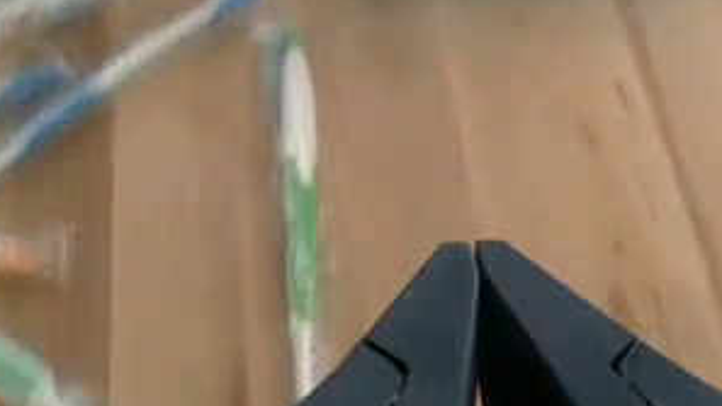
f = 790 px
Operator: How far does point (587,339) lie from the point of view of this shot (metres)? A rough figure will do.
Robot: Roughly 0.07 m from the viewpoint.
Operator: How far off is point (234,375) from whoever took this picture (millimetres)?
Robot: Its depth is about 272 mm.
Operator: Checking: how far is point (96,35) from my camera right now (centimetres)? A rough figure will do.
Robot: It's 32 cm away.
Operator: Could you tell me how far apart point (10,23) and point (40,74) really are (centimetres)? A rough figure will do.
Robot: Somewhere around 3 cm.
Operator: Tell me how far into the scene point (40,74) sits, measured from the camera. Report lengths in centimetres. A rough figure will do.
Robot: Depth: 30 cm.
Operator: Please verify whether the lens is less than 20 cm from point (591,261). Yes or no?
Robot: no
